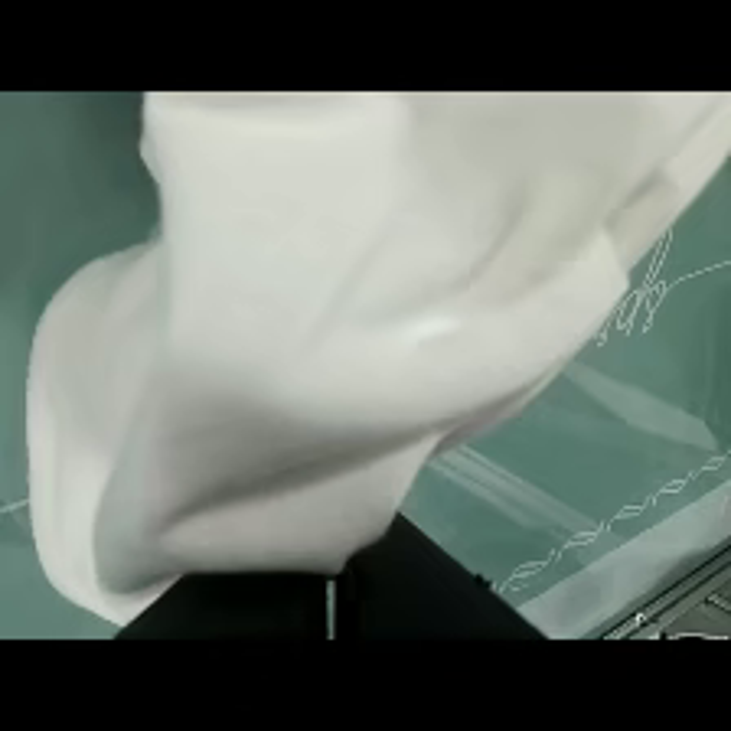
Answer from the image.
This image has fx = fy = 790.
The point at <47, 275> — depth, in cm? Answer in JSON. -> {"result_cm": 16.7}
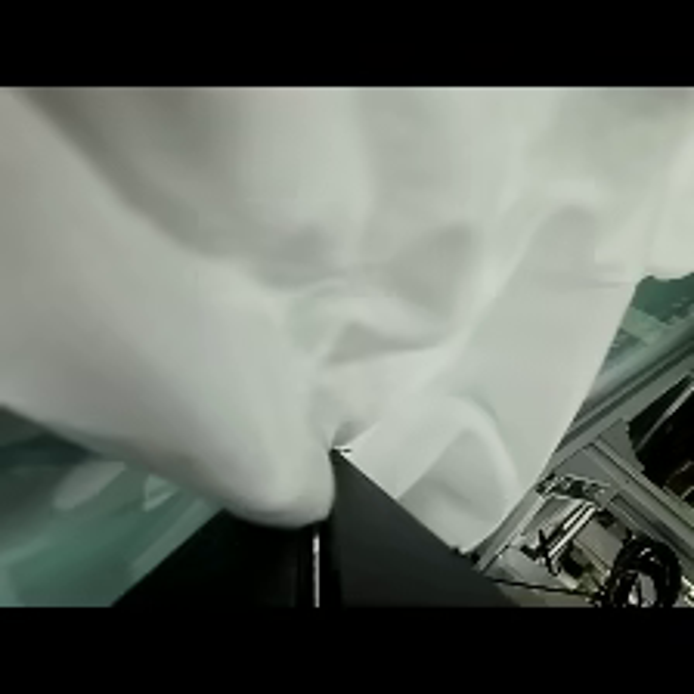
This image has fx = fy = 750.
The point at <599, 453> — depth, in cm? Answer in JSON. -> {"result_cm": 40.4}
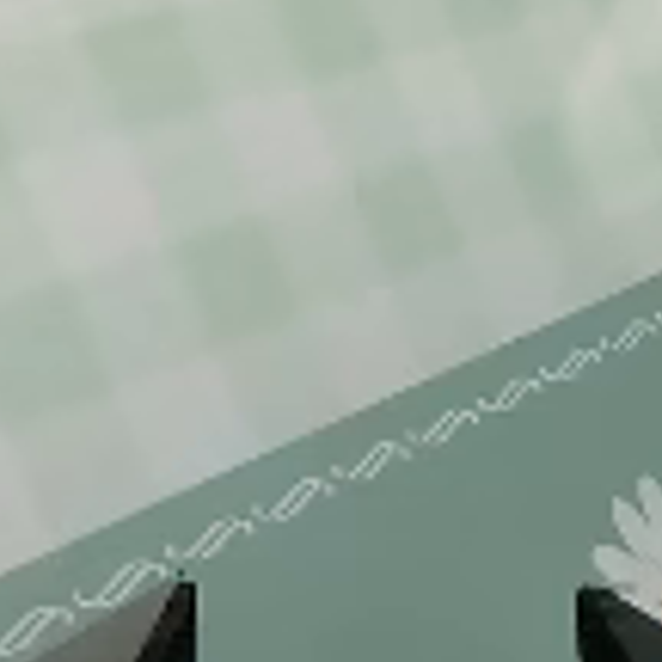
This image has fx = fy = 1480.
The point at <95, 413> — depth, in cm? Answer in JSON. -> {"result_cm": 46.9}
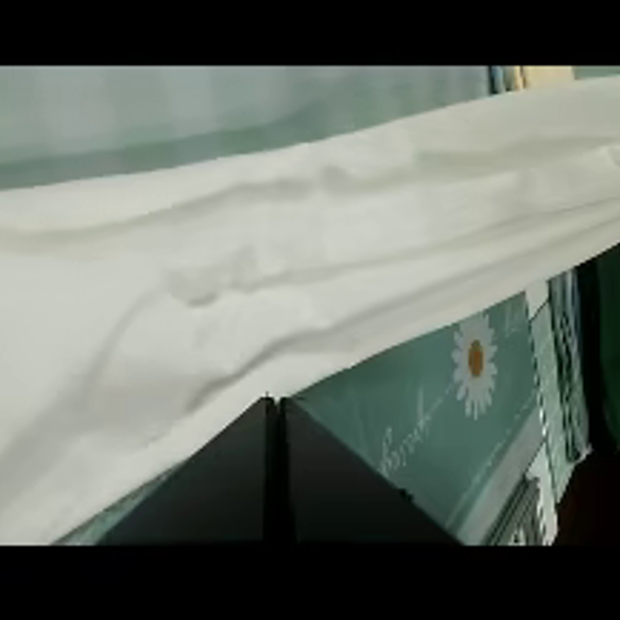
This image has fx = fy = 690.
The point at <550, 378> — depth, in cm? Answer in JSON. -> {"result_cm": 88.9}
